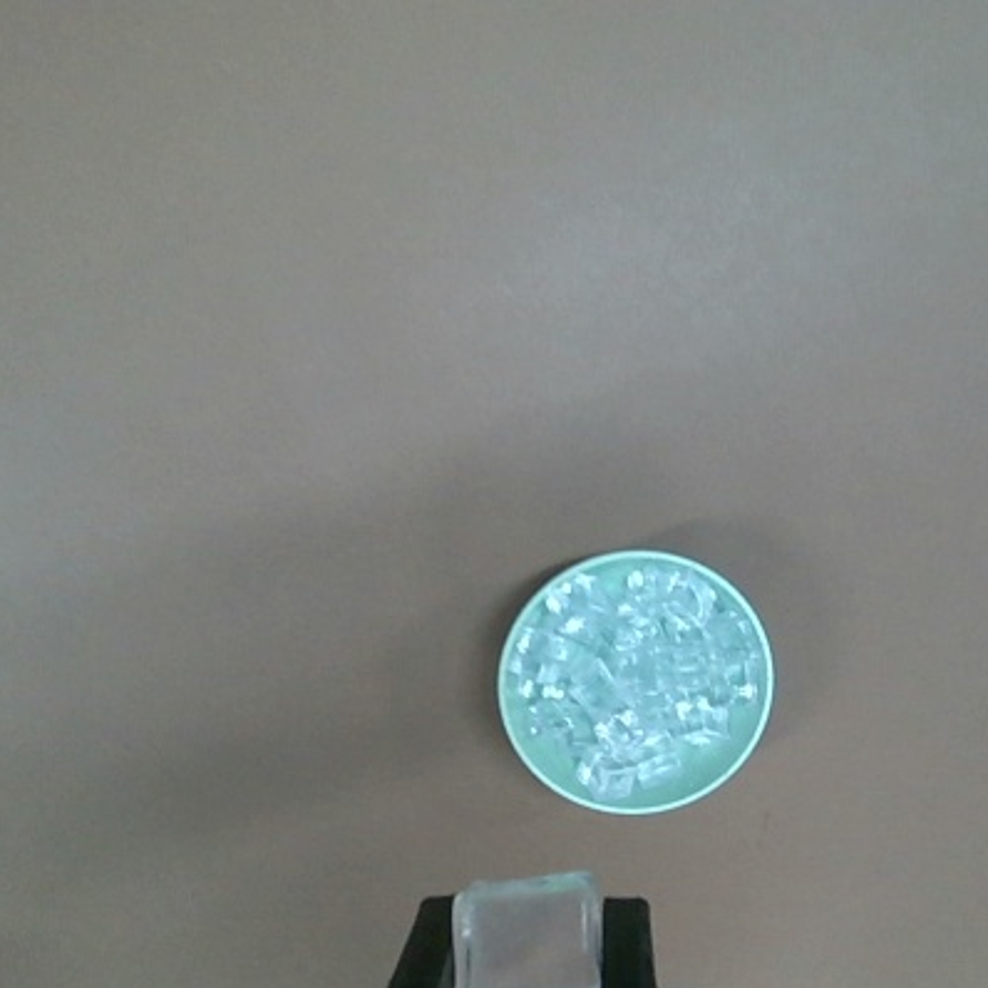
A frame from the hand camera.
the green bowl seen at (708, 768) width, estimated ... 13.5 centimetres
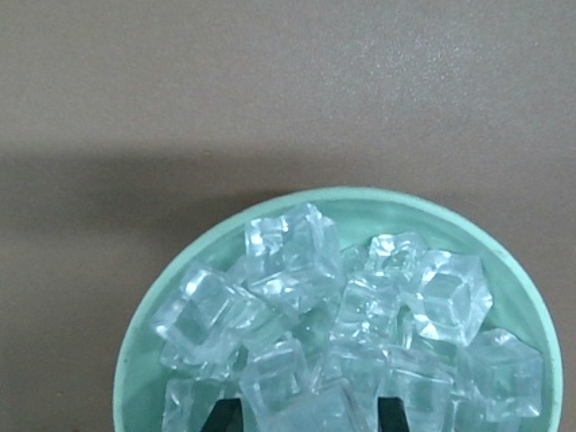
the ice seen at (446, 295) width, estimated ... 2.8 centimetres
